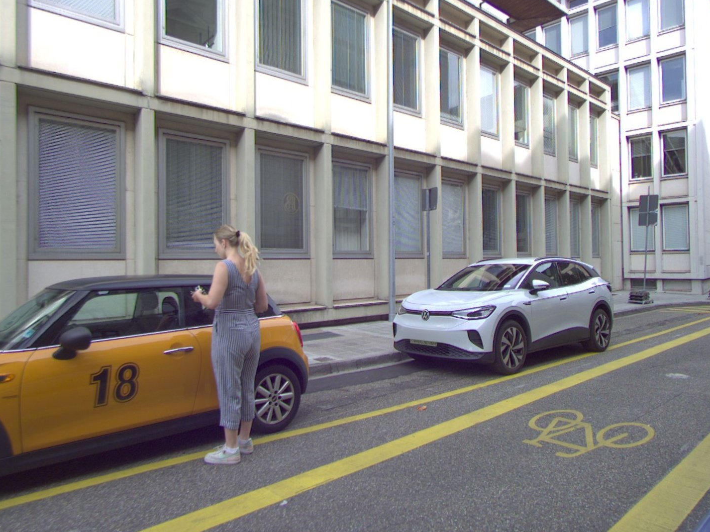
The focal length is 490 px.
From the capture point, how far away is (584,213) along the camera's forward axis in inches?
789

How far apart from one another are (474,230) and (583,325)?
6.86m

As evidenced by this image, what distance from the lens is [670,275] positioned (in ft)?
73.1

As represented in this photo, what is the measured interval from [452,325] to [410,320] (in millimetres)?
775

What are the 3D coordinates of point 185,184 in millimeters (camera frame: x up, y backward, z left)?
(1516, -9393, 3273)

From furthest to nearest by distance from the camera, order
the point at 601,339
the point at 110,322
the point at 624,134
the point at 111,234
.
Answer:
the point at 624,134, the point at 601,339, the point at 111,234, the point at 110,322

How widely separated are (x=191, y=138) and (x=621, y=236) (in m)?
20.9

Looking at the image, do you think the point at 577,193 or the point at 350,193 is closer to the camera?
the point at 350,193

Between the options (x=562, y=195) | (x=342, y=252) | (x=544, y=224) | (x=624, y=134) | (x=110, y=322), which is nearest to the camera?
(x=110, y=322)

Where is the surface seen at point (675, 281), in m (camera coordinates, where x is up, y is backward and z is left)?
(-0.66, -22.42, -14.24)

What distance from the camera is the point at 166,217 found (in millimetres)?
9078

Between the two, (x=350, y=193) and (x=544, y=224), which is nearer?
(x=350, y=193)

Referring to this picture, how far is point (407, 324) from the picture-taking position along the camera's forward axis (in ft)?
24.3

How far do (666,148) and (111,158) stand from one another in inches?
1105

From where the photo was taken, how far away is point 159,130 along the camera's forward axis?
8561 mm

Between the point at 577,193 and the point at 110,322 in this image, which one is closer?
the point at 110,322

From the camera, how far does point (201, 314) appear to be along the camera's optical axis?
164 inches

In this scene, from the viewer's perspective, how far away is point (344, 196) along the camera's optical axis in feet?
39.8

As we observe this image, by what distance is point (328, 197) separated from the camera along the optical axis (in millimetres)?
10715

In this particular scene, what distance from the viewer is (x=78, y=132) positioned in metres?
7.75

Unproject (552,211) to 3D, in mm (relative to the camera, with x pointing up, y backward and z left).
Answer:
(1879, -17581, -6950)

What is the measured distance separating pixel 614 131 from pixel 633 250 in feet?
17.7

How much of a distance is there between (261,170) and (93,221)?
3.48 m
